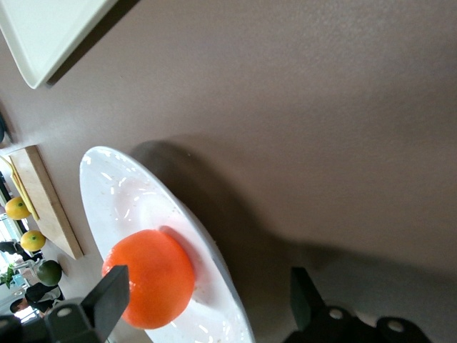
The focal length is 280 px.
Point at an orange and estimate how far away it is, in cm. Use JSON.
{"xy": [161, 271], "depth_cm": 18.9}
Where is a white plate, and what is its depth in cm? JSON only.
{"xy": [126, 200], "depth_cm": 24.1}
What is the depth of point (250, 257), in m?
0.173
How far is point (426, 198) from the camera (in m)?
0.095
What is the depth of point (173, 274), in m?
0.193
